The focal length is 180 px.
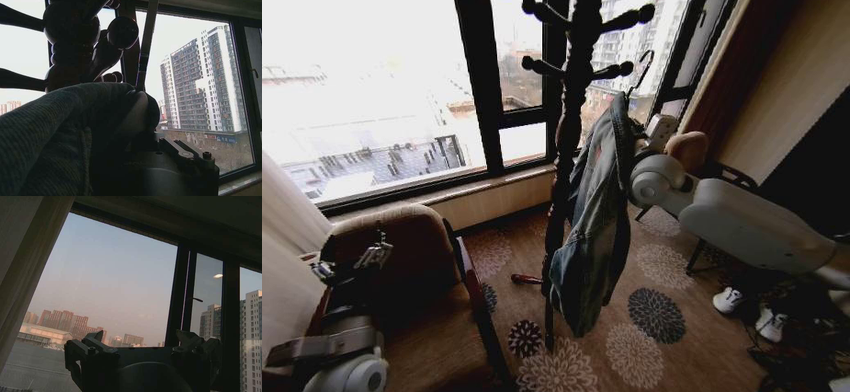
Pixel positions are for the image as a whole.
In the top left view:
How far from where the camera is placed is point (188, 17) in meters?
1.690

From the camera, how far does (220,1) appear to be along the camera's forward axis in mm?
1624

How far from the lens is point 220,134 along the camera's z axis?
1.682 m

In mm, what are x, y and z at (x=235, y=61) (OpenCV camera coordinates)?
(1114, -387, 1827)

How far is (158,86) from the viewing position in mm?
1522

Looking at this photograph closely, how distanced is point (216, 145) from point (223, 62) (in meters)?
0.847

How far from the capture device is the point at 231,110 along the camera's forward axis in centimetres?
174.8

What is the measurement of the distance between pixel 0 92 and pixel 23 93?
12.6 centimetres

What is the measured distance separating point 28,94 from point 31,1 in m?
0.695

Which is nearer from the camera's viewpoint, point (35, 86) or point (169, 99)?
point (35, 86)

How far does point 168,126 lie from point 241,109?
0.868 meters

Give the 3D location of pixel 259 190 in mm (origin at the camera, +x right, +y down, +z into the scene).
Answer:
(1112, 801, 1488)

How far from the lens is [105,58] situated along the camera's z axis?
0.185 meters

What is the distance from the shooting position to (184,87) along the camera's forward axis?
1608 millimetres

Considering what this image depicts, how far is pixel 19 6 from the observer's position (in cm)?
123.1

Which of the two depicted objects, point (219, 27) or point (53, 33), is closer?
point (53, 33)
